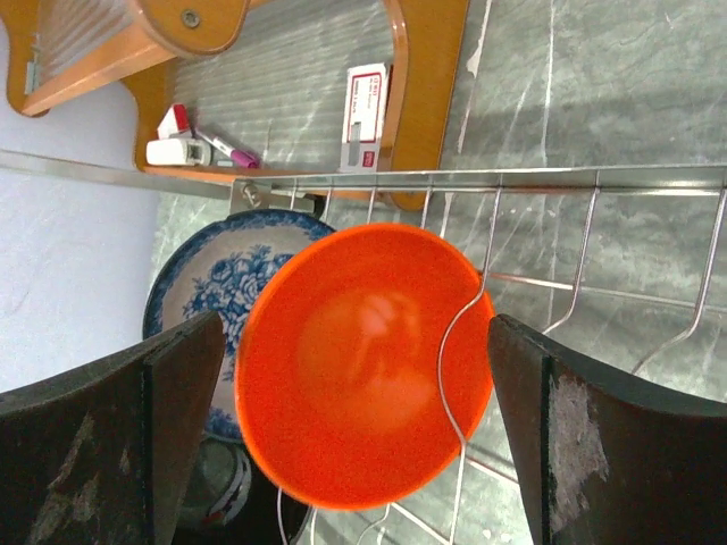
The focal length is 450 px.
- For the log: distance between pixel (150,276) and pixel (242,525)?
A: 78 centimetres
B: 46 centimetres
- B
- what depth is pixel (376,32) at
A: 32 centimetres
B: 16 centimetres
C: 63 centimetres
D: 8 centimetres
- A
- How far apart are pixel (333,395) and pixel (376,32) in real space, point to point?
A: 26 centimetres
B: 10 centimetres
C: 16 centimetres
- A
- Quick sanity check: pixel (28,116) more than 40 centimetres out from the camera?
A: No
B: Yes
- B
